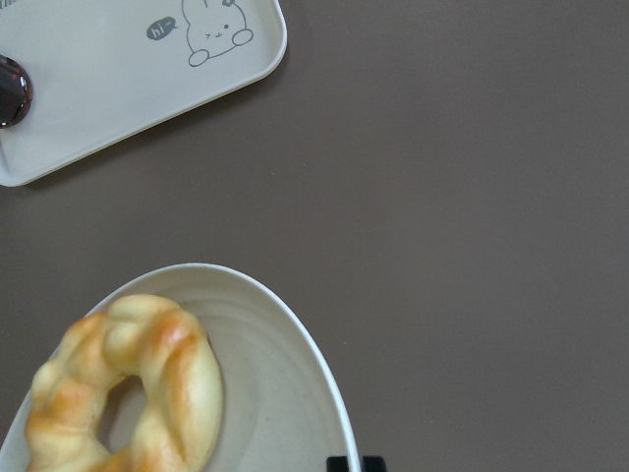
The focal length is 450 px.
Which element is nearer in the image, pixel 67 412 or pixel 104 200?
pixel 67 412

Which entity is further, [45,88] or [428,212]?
[45,88]

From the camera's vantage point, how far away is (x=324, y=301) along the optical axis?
0.358m

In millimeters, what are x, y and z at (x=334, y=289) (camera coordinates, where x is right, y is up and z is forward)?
(15, -43, 356)

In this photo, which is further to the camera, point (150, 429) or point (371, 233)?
point (371, 233)

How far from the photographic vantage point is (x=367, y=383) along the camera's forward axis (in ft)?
1.151

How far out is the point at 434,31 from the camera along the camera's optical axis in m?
0.338

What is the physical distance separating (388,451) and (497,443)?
0.080 m

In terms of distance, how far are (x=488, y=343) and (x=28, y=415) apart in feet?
0.938

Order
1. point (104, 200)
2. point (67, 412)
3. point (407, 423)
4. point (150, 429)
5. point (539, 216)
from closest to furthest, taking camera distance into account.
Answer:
point (150, 429)
point (67, 412)
point (539, 216)
point (407, 423)
point (104, 200)

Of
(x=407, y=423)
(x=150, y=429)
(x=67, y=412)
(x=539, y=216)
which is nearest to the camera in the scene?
(x=150, y=429)

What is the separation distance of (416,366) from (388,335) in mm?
30

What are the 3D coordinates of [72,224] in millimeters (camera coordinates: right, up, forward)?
(-220, 9, 410)

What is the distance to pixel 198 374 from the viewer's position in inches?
7.26

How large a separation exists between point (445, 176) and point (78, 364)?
263mm

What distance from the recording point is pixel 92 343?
0.668ft

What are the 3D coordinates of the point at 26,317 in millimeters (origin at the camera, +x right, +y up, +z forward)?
(-270, -77, 422)

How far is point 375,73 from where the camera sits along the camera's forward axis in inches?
13.69

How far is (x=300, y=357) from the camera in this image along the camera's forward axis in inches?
7.29

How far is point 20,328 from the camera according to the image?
42.4 cm

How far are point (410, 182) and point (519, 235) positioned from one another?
0.086 m

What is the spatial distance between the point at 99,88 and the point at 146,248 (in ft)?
0.484

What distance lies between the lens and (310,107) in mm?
360
